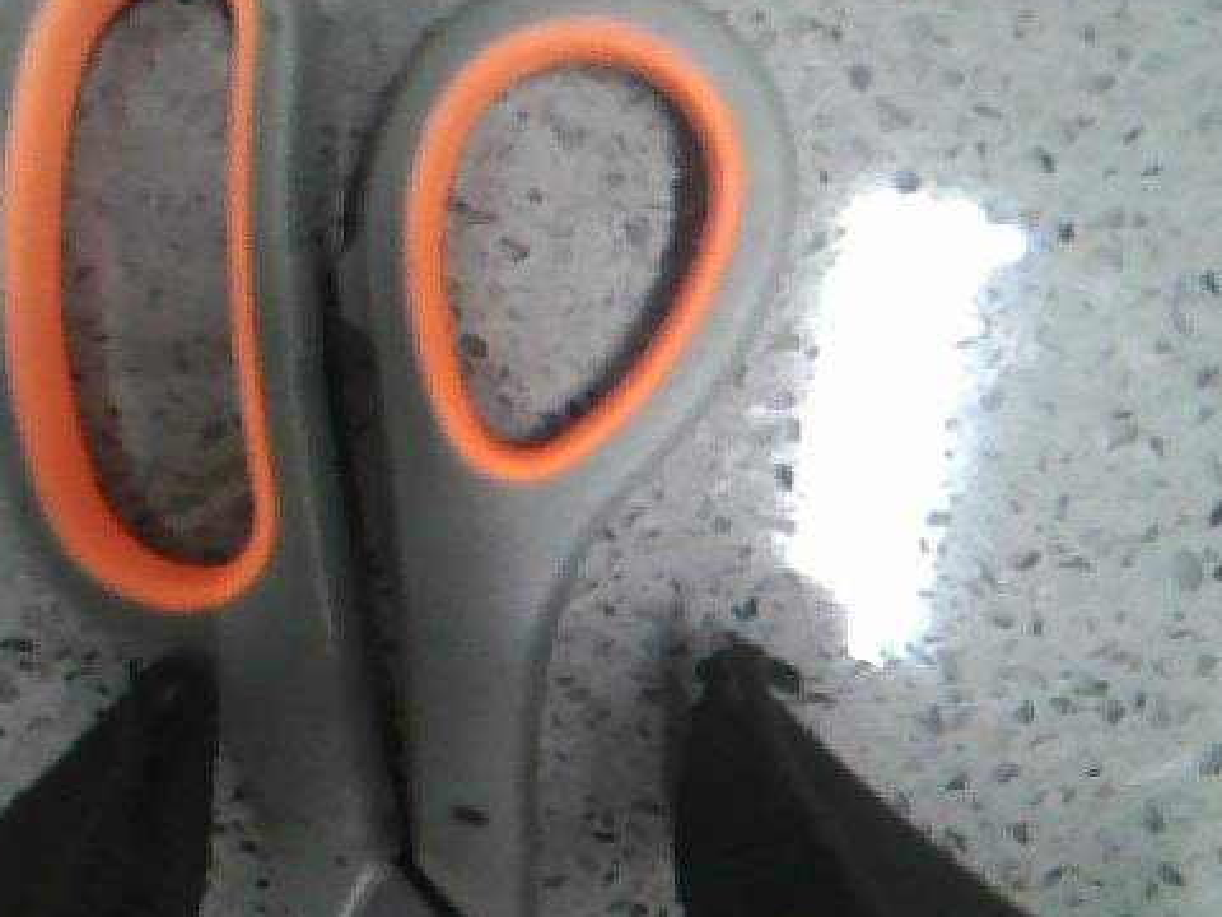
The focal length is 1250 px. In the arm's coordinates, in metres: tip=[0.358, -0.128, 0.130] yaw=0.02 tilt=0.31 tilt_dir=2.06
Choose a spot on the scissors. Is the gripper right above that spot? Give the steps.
Scissors: pixel (406, 877)
Where the gripper would land: (453, 738)
Offset right in the image: about -0.004 m
Offset up in the image: about -0.015 m
Image right, in the arm's axes = (cos(yaw), sin(yaw)) = (cos(0.02), sin(0.02)) = (1.000, 0.020)
Image up, in the arm's axes = (-sin(yaw), cos(yaw)) = (-0.020, 1.000)
Move = offset right * image right + offset up * image up = -0.004 * (1.000, 0.020) + (-0.015) * (-0.020, 1.000) = (-0.004, -0.015) m
Target = tip + move = (0.358, -0.128) + (-0.004, -0.015) = (0.354, -0.143) m
Length of the move = sqrt((-0.004)^2 + (-0.015)^2) = 0.016 m
Lined up (within 0.02 m)? 0.016 < 0.02, so yes
